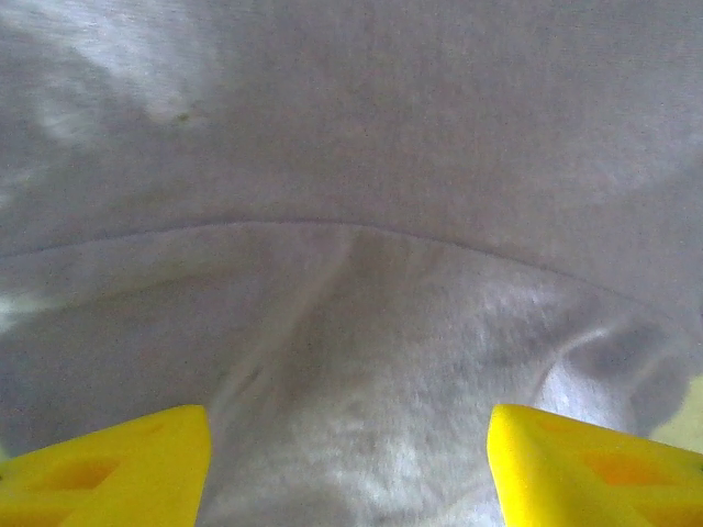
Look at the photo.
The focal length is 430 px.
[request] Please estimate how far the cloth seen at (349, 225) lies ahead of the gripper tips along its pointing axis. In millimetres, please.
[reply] 24 mm from the fingertips.
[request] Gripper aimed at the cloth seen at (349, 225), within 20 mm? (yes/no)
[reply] no
